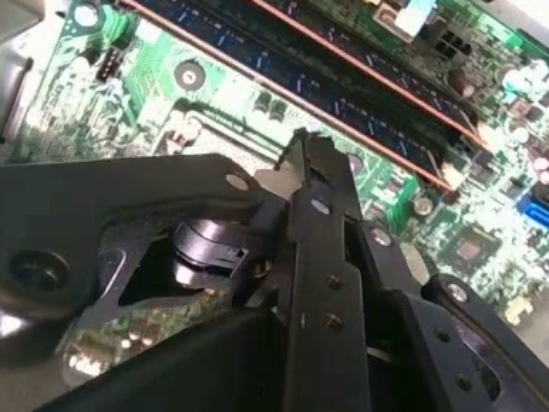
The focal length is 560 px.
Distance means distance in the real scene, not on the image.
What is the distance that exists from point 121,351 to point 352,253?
21.5 centimetres

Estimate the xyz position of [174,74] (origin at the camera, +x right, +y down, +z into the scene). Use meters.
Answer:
(-0.039, -0.052, 0.221)

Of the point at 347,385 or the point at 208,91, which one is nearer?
the point at 347,385

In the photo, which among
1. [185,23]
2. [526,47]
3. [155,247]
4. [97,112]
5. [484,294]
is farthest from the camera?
[484,294]

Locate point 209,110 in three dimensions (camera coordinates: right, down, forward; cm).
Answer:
(-2.6, -3.9, 22.9)

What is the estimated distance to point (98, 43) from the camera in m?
0.22

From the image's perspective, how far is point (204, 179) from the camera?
106 millimetres

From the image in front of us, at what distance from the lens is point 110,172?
0.307 ft

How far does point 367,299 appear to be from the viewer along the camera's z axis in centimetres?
10.5

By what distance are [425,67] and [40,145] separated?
0.16 m

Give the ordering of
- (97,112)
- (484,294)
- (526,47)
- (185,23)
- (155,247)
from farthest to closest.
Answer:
1. (484,294)
2. (97,112)
3. (526,47)
4. (185,23)
5. (155,247)

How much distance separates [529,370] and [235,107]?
0.516 ft

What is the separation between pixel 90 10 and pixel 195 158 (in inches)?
5.00

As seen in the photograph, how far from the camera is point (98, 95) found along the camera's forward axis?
22.8 centimetres

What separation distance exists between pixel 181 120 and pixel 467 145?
0.11 meters

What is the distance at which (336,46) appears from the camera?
18.1 centimetres

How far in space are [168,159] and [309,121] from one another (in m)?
0.13

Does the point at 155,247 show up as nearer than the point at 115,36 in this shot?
Yes

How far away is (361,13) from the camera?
0.668 ft

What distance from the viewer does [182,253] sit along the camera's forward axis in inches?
4.23

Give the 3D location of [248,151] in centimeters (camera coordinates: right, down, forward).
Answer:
(-1.1, -2.3, 23.4)

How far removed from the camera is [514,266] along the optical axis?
26.2 centimetres
